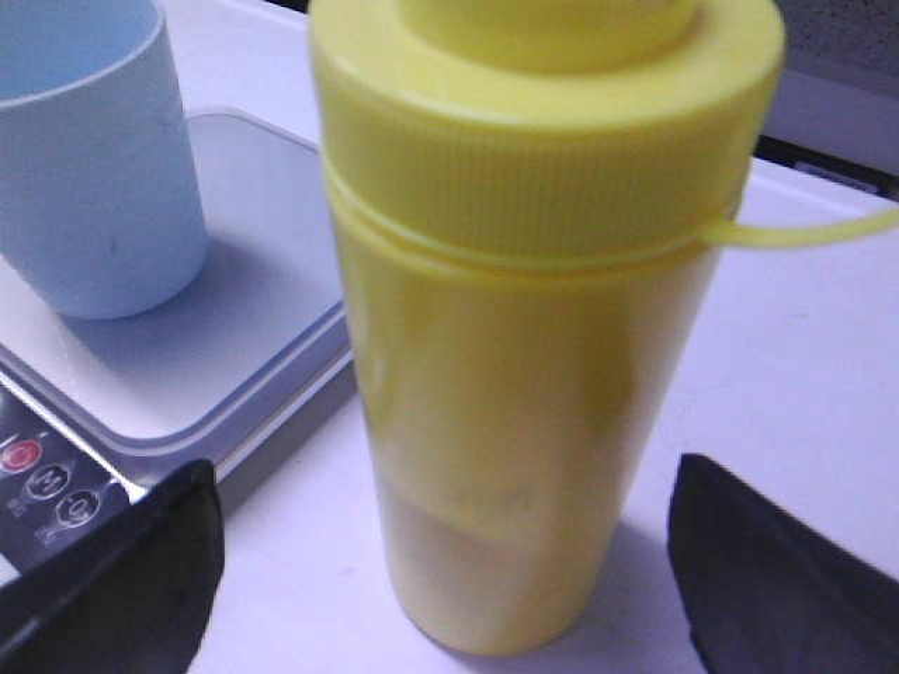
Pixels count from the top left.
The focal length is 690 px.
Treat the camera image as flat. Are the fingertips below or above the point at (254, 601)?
above
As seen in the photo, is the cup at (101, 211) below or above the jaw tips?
above
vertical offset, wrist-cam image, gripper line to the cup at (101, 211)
up: 3.2 centimeters
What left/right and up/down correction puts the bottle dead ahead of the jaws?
right: 0.7 centimeters, up: 6.1 centimeters
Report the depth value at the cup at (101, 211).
around 18.9 centimeters
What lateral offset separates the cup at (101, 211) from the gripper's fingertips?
left: 9.6 centimeters
